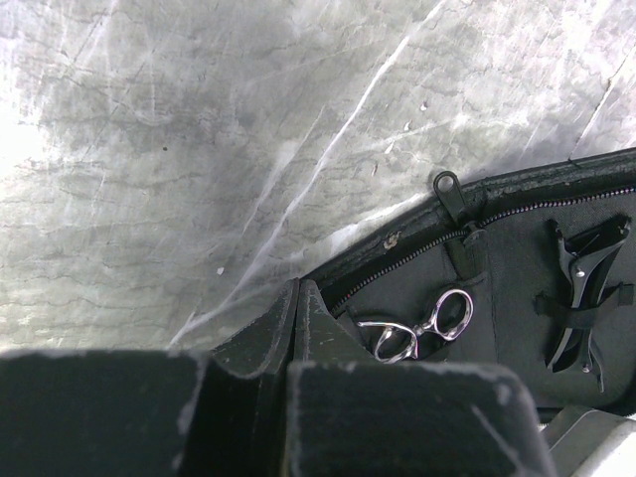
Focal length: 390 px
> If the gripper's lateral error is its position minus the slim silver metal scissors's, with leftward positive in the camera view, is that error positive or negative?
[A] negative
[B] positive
B
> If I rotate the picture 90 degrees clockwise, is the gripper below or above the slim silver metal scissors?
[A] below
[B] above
B
